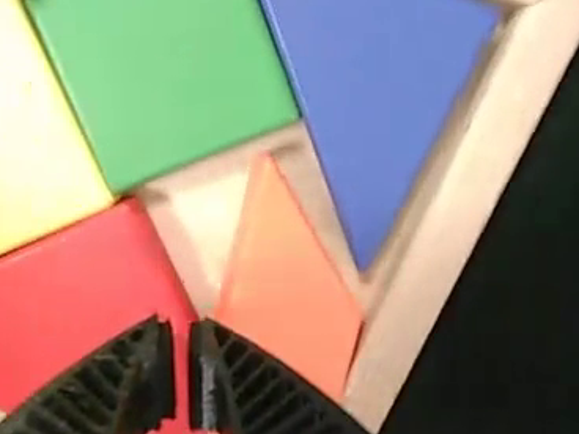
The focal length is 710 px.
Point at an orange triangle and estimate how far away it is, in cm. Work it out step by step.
Location: (283, 290)
Edges: (229, 258), (353, 291)
Apparent size = √((353 - 229)² + (291 - 258)²) = 128 px
Physical size ≈ 2.4 cm
Depth = focal length × physical size / apparent size = 710 × 2.4 / 128 = 13.3 cm
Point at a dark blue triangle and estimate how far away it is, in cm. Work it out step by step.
Location: (375, 54)
Edges: (291, 86), (501, 10)
Apparent size = √((501 - 291)² + (86 - 10)²) = 223 px
Physical size ≈ 3.6 cm
Depth = focal length × physical size / apparent size = 710 × 3.6 / 223 = 11.5 cm
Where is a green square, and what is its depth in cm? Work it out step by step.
Location: (161, 47)
Edges: (64, 90), (259, 10)
Apparent size = √((259 - 64)² + (90 - 10)²) = 211 px
Physical size ≈ 3.6 cm
Depth = focal length × physical size / apparent size = 710 × 3.6 / 211 = 12.1 cm
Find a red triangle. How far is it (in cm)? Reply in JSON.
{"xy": [29, 329], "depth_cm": 13.8}
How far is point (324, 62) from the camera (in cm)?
12.0
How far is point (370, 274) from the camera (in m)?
0.133
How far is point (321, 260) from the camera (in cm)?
13.2
